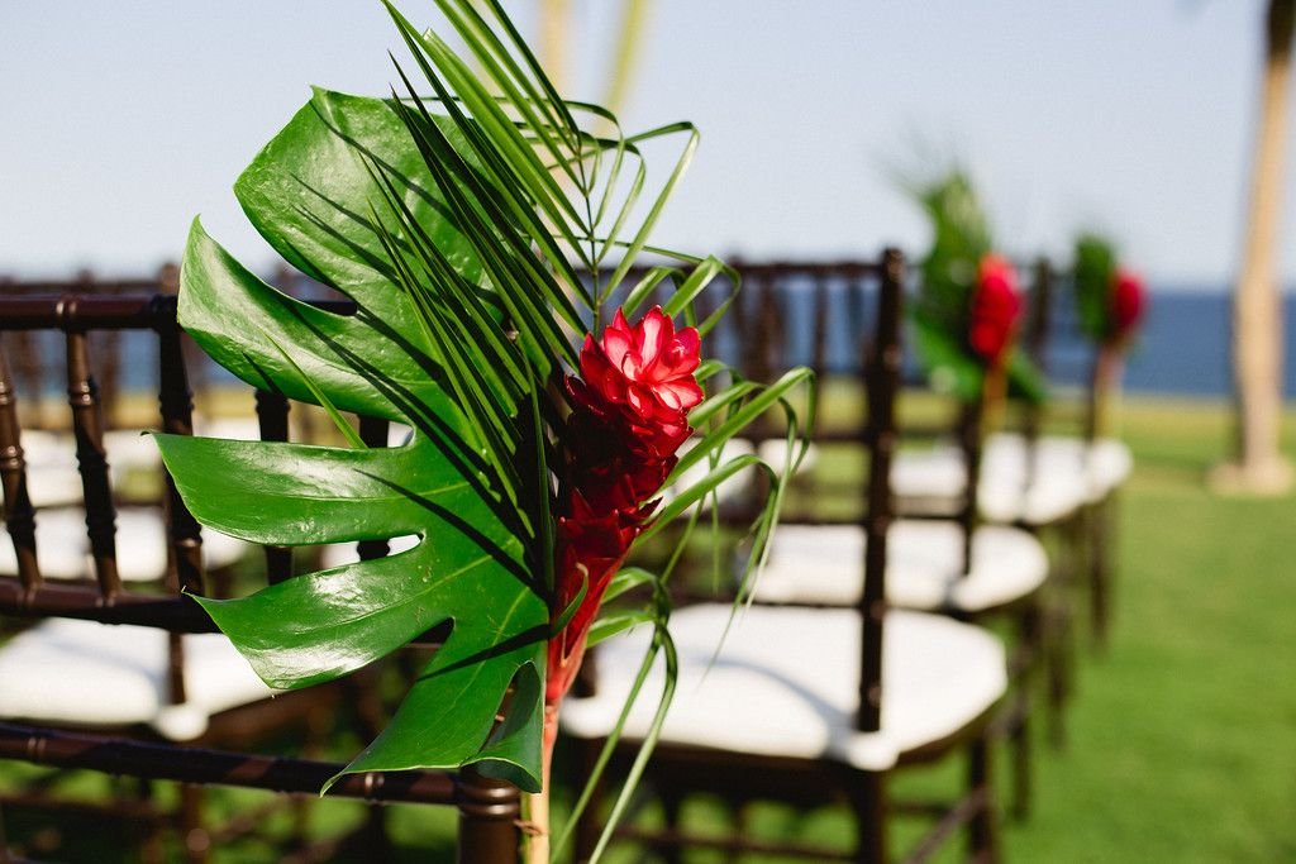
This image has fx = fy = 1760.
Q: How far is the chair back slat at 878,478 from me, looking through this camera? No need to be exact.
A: Around 5 feet.
